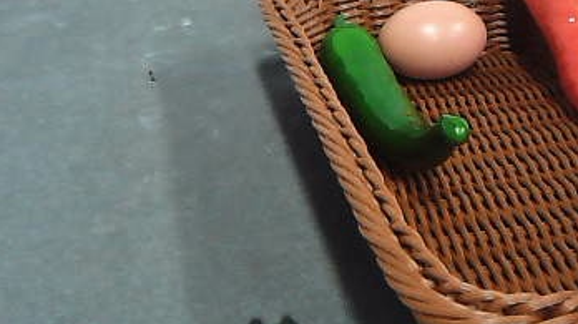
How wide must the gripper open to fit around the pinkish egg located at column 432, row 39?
5.8 cm.
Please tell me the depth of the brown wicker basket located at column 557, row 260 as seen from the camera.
30.2 cm.
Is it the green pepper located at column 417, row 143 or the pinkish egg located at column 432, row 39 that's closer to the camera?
The green pepper.
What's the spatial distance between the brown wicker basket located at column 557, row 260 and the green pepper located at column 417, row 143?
7.4 cm.
